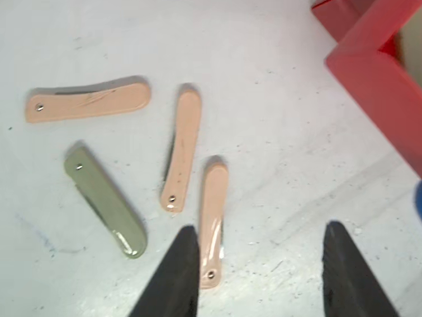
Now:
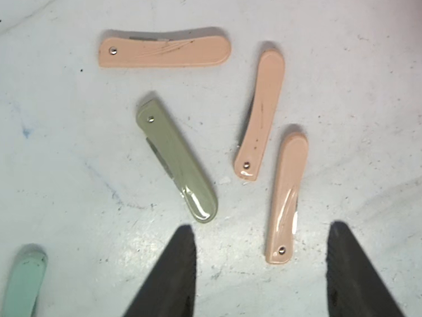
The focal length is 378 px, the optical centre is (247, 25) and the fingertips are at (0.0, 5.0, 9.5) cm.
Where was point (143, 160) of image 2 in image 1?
[74, 206]
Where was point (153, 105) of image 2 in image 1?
[81, 153]
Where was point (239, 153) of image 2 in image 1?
[165, 188]
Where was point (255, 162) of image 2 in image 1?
[180, 194]
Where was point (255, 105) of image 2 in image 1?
[177, 142]
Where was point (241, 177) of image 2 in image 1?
[168, 210]
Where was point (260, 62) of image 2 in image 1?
[179, 103]
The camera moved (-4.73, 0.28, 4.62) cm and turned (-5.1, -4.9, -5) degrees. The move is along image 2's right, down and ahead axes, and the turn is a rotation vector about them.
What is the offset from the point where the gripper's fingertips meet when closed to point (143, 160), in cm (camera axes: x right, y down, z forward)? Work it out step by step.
In image 1: (74, 206)
Lens distortion: small
Without the rotation = (74, 206) rotated by (5.1, 4.9, 5) degrees = (104, 148)
Shift in x = 104 - 143 = -39 px
Pixels from centre = 104 - 247 = -143 px
Depth = (focal length * move right - pixels from centre * move ahead) / shift = (378 * (-4.73) - (-143) * 4.62) / (-39) = (-1787.94 - (-660.66)) / (-39) = -1127.28 / (-39) = 28.9 cm
Right of the camera ≈ -8.0 cm
Down from the camera ≈ 9.8 cm
From the fingertips = (right, down, depth) - fingertips = (-8.0, 9.8, 28.9) - (0.0, 5.0, 9.5) = (-8.0, 4.8, 19.4) cm
Between the fingers? no
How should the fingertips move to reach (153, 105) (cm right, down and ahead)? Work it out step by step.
In image 1: (81, 153)
Lens distortion: small
Without the rotation = (81, 153) rotated by (5.1, 4.9, 5) degrees = (113, 100)
Shift in x = 113 - 153 = -40 px
Pixels from centre = 113 - 247 = -134 px
Depth = (focal length * move right - pixels from centre * move ahead) / shift = (378 * (-4.73) - (-134) * 4.62) / (-40) = (-1787.94 - (-619.08)) / (-40) = -1168.86 / (-40) = 29.2 cm
Right of the camera ≈ -7.2 cm
Down from the camera ≈ 5.8 cm
From the fingertips = (right, down, depth) - fingertips = (-7.2, 5.8, 29.2) - (0.0, 5.0, 9.5) = (-7.2, 0.8, 19.7) cm
Between the fingers? no
